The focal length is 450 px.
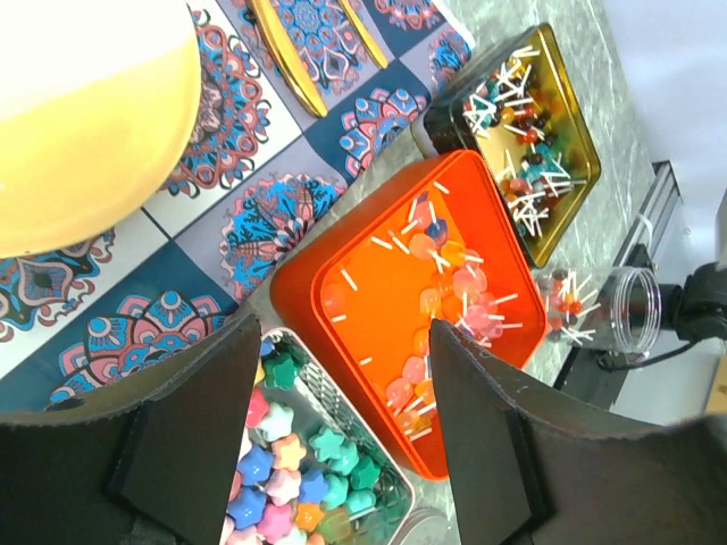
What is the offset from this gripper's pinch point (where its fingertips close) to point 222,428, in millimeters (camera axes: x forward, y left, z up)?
(-38, 29, -21)

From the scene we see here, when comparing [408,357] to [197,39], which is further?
[408,357]

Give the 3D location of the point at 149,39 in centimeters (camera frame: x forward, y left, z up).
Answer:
(23.8, 11.5, 12.8)

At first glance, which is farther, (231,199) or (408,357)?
(408,357)

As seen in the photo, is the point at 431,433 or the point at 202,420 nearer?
the point at 202,420

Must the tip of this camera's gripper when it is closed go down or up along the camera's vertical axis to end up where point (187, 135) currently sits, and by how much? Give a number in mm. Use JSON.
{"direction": "up", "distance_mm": 96}

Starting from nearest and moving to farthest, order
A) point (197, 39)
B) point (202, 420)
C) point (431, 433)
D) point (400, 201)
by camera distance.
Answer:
point (202, 420)
point (197, 39)
point (400, 201)
point (431, 433)

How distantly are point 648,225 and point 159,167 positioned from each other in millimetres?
706

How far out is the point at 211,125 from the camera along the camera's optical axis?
0.879ft

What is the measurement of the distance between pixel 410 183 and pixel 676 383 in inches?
28.90

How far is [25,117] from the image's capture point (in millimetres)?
206

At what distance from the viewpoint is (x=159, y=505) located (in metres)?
0.078

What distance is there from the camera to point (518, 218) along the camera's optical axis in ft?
1.417

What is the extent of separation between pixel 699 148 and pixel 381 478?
0.731m

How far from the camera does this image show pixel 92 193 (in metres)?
0.222

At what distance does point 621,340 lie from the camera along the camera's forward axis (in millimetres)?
431

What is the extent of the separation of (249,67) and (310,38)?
0.057 metres

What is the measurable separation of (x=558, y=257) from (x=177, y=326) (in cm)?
43.2

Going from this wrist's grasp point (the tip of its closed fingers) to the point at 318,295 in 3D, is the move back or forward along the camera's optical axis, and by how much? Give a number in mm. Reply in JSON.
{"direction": "forward", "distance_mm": 108}

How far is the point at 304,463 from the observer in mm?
299

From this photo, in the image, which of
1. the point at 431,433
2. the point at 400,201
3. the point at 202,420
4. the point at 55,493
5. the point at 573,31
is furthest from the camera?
the point at 573,31

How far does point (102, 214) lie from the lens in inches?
8.82

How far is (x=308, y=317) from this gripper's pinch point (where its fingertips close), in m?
0.119

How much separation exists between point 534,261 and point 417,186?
0.149 meters

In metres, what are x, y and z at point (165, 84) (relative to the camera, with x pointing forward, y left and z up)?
(0.243, 0.108, 0.105)

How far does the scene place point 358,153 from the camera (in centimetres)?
32.3

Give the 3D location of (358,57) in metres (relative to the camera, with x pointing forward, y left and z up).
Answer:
(0.336, 0.003, 0.166)
